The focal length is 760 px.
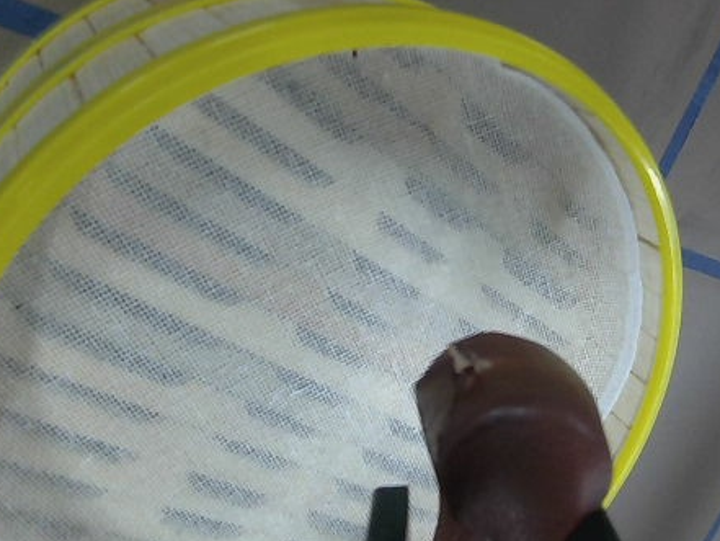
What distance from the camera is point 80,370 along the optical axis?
0.208 meters

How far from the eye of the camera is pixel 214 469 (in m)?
0.240

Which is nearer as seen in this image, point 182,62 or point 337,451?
point 182,62

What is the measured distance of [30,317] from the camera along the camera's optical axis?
195mm

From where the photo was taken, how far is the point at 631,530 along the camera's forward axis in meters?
0.514

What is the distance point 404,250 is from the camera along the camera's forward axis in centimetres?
23.5

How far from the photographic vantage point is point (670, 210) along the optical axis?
234 millimetres

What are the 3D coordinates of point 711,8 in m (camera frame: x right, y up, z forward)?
(0.170, 0.127, 0.353)

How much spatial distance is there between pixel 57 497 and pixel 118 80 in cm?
12.3

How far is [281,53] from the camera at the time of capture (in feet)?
0.556

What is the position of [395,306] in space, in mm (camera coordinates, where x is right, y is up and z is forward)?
(12, -12, 243)

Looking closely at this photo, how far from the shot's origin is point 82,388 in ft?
0.690

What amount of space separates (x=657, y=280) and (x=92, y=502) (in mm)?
190

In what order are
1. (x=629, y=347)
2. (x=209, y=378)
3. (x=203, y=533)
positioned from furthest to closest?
(x=629, y=347) > (x=203, y=533) > (x=209, y=378)

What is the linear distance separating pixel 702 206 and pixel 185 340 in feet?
1.023

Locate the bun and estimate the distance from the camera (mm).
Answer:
[511, 464], 144 mm

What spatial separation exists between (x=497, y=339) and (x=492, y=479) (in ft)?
0.112

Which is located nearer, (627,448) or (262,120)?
(262,120)
